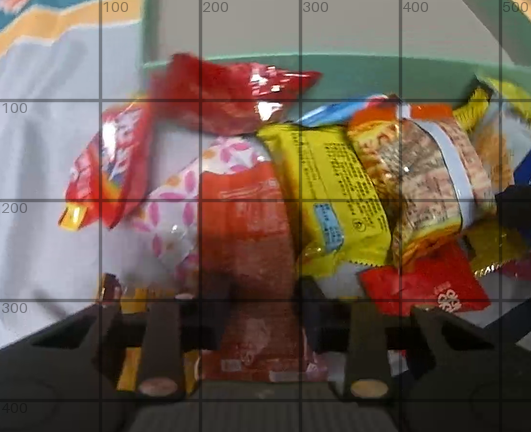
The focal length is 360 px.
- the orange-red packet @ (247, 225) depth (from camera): 0.165 m
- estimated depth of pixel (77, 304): 0.164 m
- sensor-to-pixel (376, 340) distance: 0.081 m
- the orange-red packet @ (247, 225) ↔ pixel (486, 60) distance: 0.314 m
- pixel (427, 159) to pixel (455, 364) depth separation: 0.106 m
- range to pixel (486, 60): 0.295 m
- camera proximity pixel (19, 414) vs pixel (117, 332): Pixel (19, 414)
